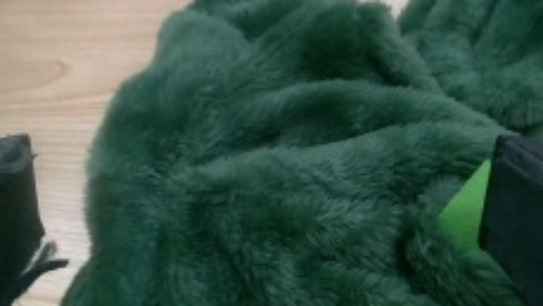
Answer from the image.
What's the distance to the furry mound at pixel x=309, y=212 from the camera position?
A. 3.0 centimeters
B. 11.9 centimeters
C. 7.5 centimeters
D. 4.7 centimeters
B. 11.9 centimeters

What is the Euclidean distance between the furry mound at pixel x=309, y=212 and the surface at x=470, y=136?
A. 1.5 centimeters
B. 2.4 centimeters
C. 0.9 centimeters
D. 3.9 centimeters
D. 3.9 centimeters

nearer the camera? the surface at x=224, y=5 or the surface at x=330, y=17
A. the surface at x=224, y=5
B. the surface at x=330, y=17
B. the surface at x=330, y=17

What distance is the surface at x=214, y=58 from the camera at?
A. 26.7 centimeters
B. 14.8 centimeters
B. 14.8 centimeters

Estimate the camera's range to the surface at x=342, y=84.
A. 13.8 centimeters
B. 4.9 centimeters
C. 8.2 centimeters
A. 13.8 centimeters

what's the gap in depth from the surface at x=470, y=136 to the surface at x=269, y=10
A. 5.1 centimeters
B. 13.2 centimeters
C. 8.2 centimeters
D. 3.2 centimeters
D. 3.2 centimeters

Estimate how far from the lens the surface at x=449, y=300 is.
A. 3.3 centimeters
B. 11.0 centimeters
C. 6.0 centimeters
B. 11.0 centimeters

